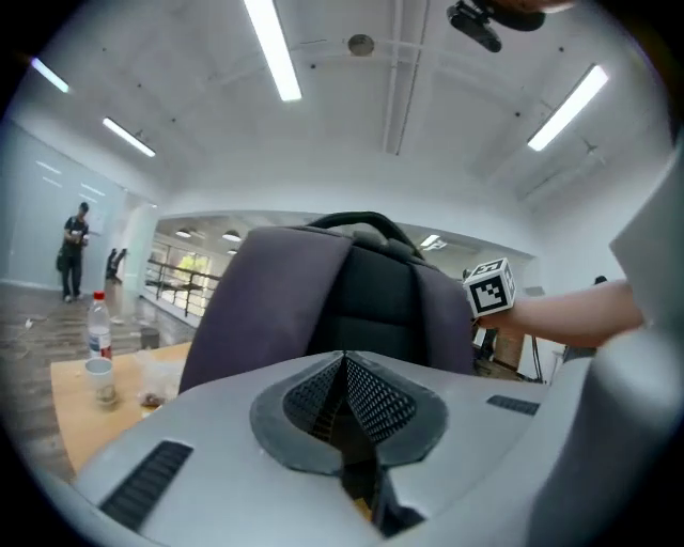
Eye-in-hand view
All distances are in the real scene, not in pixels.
The distance of point (442, 231) from point (484, 204) is about 1.00 m.
Point (442, 231) has a depth from the camera of 2.06 m.
The depth at point (484, 204) is 2.00 m.
Going straight from point (238, 142) to point (305, 184) covers 1.79 m.
Depth-wise, of point (238, 142) and point (223, 234), the nearer is point (238, 142).
Going straight from point (223, 234) to point (260, 284) covers 5.29 m.
Along the camera's viewing axis, point (260, 284) is 0.11 m out.
For point (305, 184) versus point (283, 252), closer to the camera is point (283, 252).
